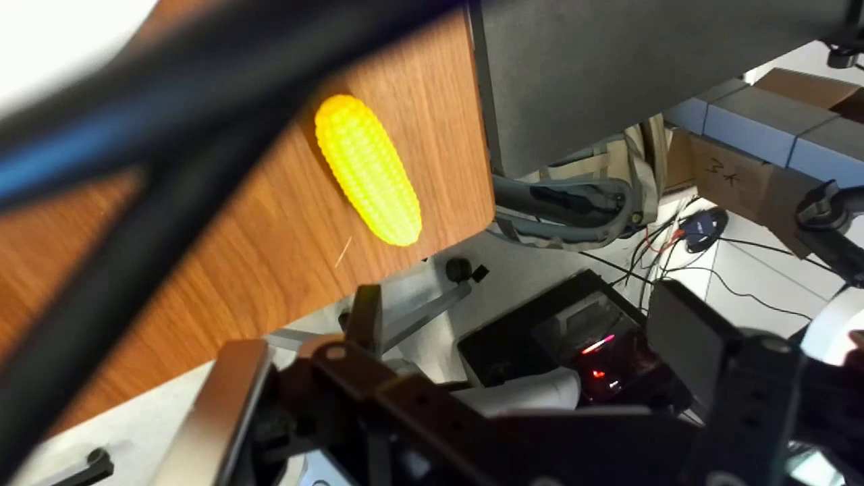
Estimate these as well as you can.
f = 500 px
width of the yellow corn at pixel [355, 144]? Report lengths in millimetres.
33 mm.

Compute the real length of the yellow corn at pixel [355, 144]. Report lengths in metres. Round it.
0.09 m.

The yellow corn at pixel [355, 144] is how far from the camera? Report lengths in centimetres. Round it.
23 cm.

